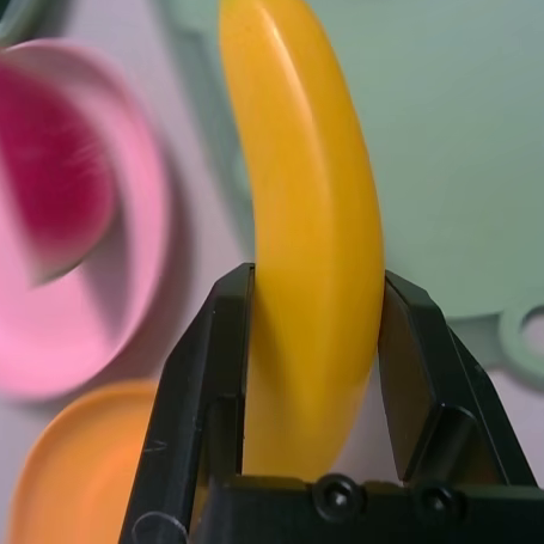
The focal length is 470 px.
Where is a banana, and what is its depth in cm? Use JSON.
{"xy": [317, 299], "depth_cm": 10.6}
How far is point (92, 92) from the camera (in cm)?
25.5
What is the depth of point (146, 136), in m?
0.229
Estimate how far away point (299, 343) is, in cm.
11.2
